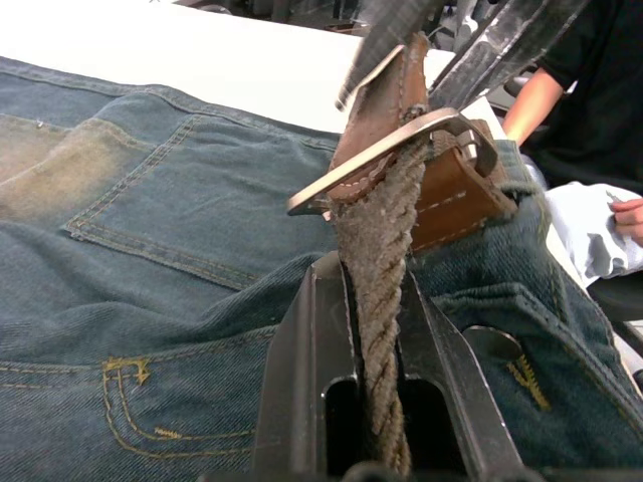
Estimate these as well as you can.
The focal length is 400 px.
depth of the silver buckle at (386,147)
[mm] No need to be exact. Answer in a sentence.
Answer:
I'd estimate 71 mm.
How far back from the lens is the person at (592,91)? [mm] No need to be exact. Tell me briefly.
Answer:
About 813 mm.
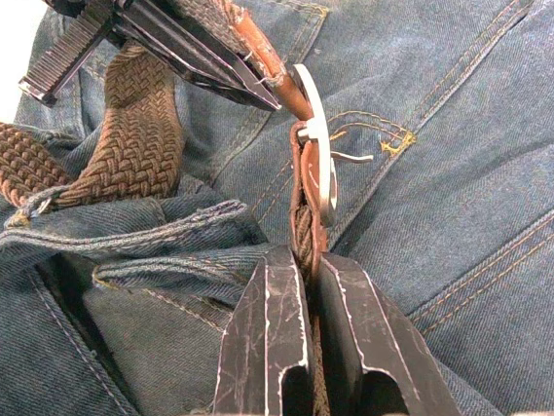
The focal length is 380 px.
depth of the point at (175,193)
[mm] No need to be exact. Answer in a sentence.
Answer:
I'd estimate 165 mm.
How far back from the lens is the point at (117,51)? [mm] No need to be exact. Tell me briefly.
Answer:
About 198 mm.
